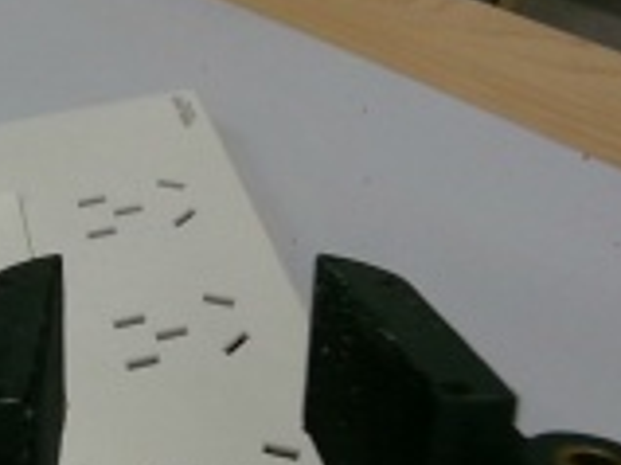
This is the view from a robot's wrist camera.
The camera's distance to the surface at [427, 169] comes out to 29 cm.
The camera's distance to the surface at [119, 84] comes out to 31 cm.
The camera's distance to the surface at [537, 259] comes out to 27 cm.
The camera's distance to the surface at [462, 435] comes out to 7 cm.
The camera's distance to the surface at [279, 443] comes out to 19 cm.
